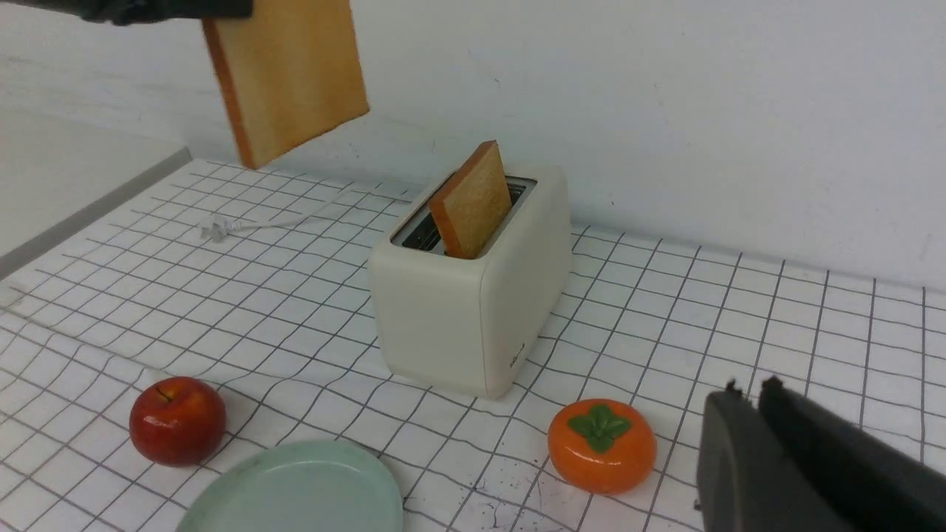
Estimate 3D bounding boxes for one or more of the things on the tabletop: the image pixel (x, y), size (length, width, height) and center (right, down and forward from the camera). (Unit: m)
orange persimmon: [606, 446], [0.077, 0.070, 0.057], [0.104, 0.157, 0.545] m

